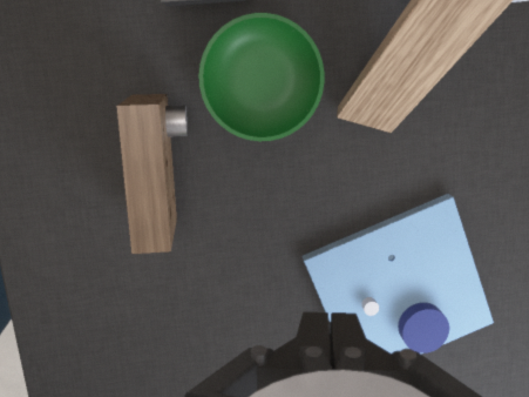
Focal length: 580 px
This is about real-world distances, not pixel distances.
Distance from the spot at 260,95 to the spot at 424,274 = 20.7 cm
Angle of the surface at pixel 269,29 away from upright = 46 deg
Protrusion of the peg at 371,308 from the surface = 0.9 cm
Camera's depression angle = 74 deg
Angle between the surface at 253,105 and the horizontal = 3 deg
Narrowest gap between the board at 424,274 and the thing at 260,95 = 10.5 cm
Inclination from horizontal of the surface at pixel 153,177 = 0 deg
